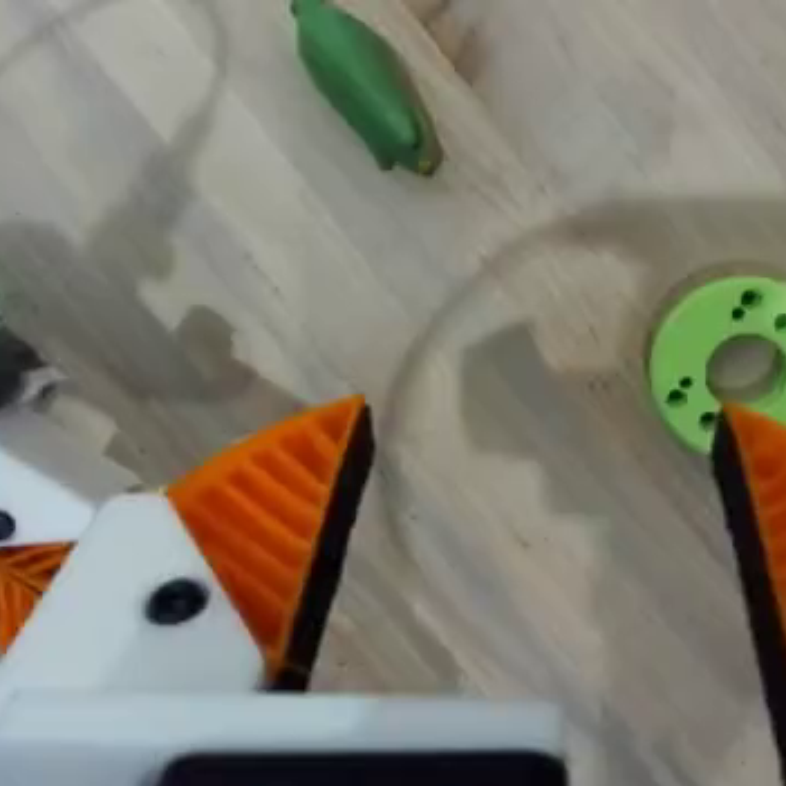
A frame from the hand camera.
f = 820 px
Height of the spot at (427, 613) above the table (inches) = 0.0
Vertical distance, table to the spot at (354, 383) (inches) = 0.0
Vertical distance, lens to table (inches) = 15.9
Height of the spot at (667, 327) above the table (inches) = 0.7
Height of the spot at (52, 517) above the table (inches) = 6.9
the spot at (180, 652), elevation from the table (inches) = 12.6
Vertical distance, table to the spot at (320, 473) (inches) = 11.0
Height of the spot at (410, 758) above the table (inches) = 13.0
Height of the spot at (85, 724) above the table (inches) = 13.1
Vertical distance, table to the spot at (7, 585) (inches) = 6.9
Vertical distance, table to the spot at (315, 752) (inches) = 13.1
